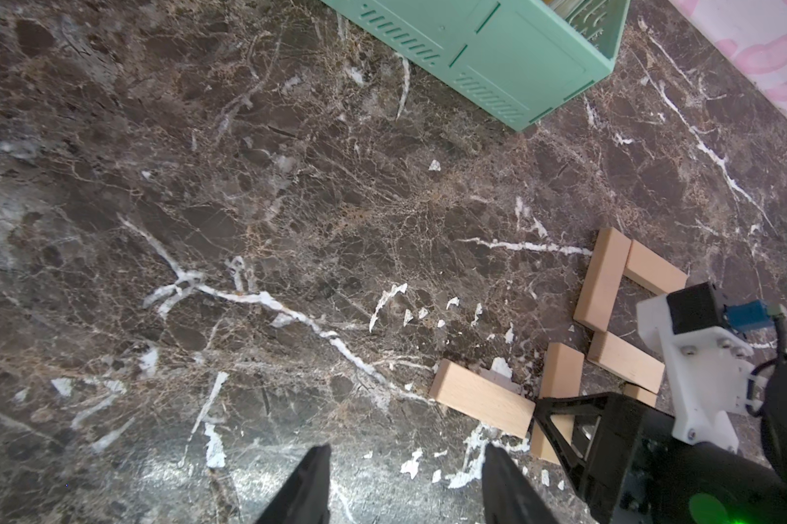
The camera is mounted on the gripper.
Estimate how far from the lens the plank @ (462, 391) is.
(A) 2.9 cm
(B) 6.0 cm
(C) 12.1 cm
(D) 24.8 cm
Answer:
D
How big is the sideways gap from the hand to the plank @ (462, 391), and which way?
(A) 4.1 cm right
(B) 4.1 cm left
Answer:
A
